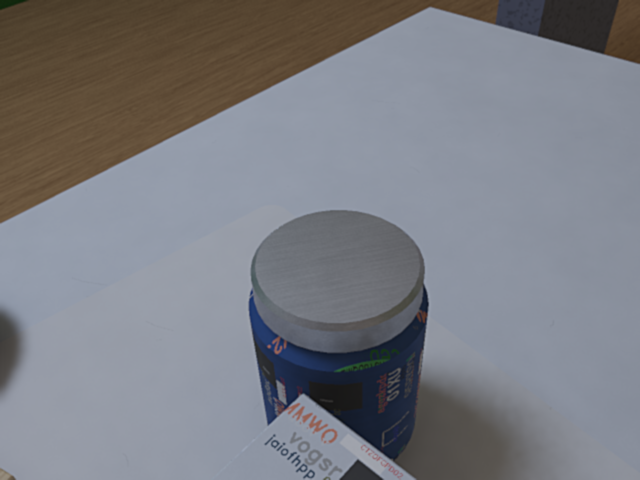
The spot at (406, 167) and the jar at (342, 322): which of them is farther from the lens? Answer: The spot at (406, 167).
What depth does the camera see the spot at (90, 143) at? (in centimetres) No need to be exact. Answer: 166 cm.
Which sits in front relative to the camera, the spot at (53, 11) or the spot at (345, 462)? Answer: The spot at (345, 462).
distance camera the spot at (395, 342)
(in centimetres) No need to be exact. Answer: 22 cm.
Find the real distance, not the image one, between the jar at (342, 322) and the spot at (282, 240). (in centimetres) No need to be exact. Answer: 5 cm.
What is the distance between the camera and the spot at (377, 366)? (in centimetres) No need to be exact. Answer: 21 cm.
